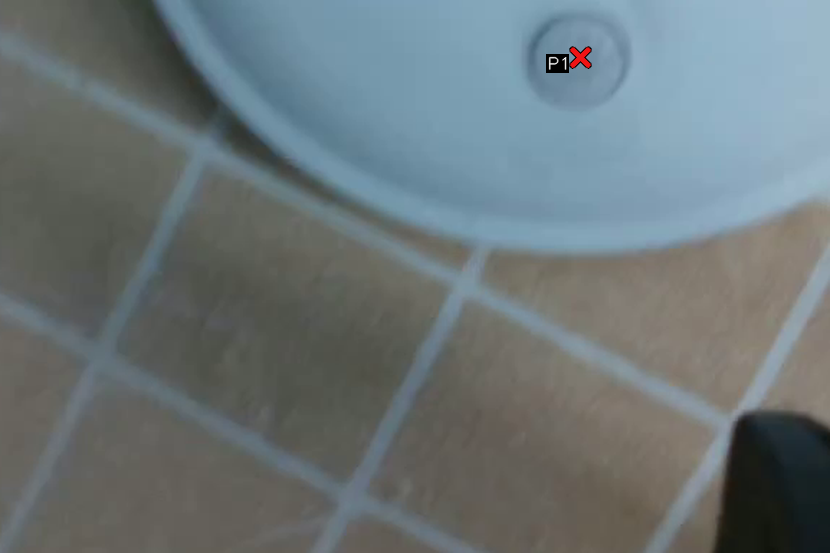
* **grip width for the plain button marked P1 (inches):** 0.5
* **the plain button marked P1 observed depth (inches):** 6.9
